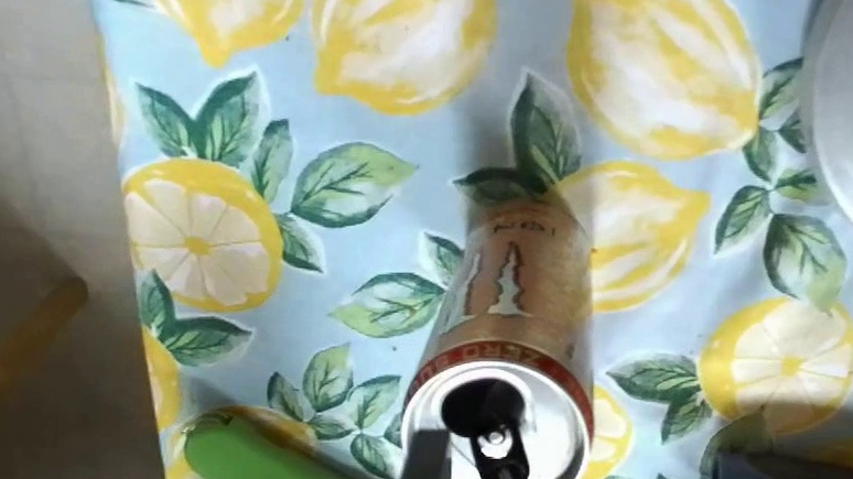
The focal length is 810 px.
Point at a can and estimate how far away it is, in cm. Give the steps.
Pixel: (499, 388)
Edges: (422, 358), (589, 358)
Size in pixels = 589 - 422 = 167 px
Actual size ~ 5.0 cm
Depth = focal length * actual size / size in pixels = 810 * 5.0 / 167 = 24.3 cm
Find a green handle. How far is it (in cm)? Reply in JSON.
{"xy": [269, 476], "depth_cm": 41.0}
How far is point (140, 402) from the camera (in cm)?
133.0
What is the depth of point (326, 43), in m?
0.33
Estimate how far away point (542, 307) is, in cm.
25.0
